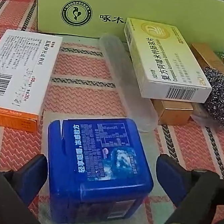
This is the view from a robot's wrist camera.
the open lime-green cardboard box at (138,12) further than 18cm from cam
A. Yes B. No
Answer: A
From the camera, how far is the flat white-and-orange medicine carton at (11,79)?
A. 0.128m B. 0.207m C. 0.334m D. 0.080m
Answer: B
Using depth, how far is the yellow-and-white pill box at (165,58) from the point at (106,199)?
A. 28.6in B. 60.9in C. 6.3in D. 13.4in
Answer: C
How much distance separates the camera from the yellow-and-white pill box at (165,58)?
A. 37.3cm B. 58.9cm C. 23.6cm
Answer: C
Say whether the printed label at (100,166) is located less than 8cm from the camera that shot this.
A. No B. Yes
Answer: A
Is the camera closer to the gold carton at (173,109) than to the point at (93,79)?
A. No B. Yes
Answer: B
